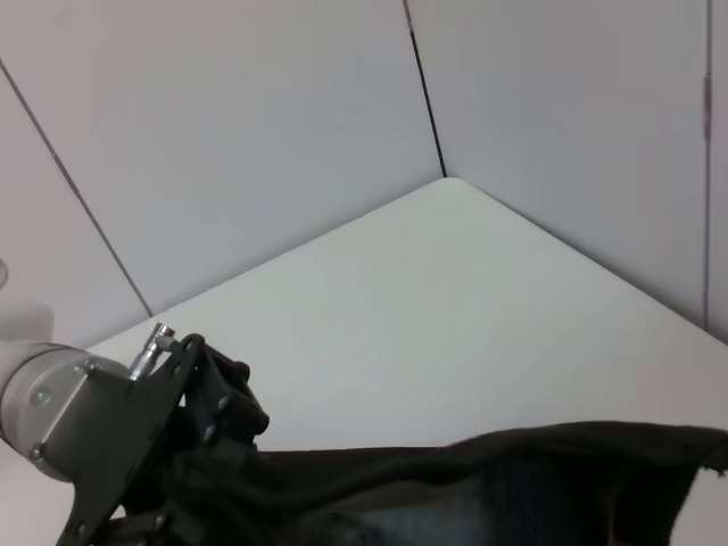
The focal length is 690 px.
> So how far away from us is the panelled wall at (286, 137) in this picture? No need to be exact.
Roughly 75 centimetres.
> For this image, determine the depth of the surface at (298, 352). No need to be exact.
65 centimetres.
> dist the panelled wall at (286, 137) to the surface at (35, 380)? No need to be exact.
Roughly 52 centimetres in a straight line.
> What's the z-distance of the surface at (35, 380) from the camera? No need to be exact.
The camera is 27 centimetres from the surface at (35, 380).
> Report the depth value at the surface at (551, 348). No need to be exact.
57 centimetres or so.
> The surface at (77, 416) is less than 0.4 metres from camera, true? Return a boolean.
true
